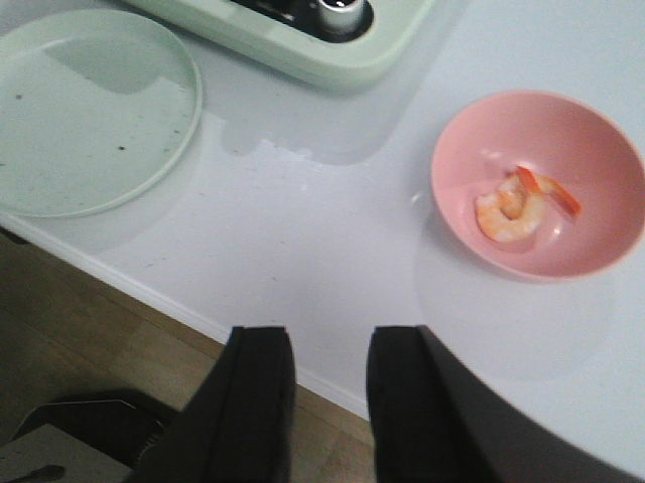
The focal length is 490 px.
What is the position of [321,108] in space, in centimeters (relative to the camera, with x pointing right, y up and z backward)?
(0.2, 9.7, -39.6)

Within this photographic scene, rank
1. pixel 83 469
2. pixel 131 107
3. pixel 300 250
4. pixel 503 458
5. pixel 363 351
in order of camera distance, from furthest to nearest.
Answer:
pixel 83 469
pixel 131 107
pixel 300 250
pixel 363 351
pixel 503 458

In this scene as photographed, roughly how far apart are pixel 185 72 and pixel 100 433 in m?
0.79

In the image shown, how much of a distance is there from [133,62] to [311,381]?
286 mm

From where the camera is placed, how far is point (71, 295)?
1.17 metres

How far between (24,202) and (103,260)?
2.87 inches

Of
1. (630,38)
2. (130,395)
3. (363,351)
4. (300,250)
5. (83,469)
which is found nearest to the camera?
(363,351)

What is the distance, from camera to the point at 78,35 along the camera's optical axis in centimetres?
41.1

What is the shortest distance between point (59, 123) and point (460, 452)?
39.3 centimetres

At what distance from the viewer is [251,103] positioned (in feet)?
1.30

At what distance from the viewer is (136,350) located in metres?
1.12

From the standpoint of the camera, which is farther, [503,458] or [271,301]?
[271,301]

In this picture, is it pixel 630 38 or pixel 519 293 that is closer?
pixel 519 293

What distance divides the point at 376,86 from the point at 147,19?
0.622 feet

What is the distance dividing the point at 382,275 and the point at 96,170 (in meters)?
0.22

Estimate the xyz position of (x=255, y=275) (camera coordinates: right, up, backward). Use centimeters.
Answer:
(-4.4, -3.1, -34.2)

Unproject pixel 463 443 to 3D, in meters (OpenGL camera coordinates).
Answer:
(0.021, -0.032, -0.074)

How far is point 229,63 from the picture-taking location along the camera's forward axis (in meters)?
0.41

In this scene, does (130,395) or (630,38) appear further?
(130,395)

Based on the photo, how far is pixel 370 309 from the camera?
335 mm

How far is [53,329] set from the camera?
1.14 m

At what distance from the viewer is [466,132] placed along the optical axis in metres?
0.34

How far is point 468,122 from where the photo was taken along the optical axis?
331 mm
